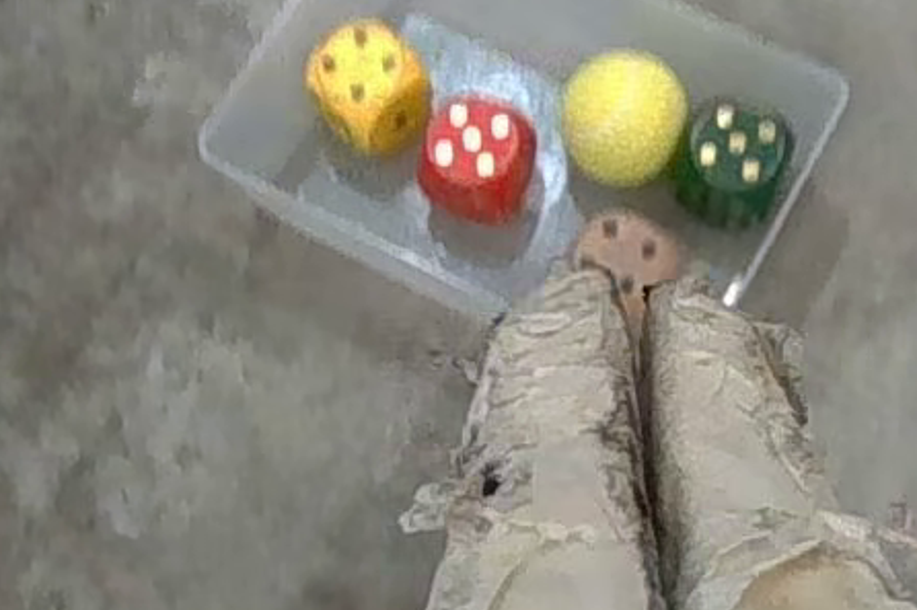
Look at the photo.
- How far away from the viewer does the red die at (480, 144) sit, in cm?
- 64.1cm
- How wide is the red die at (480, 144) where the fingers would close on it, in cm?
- 5.4cm
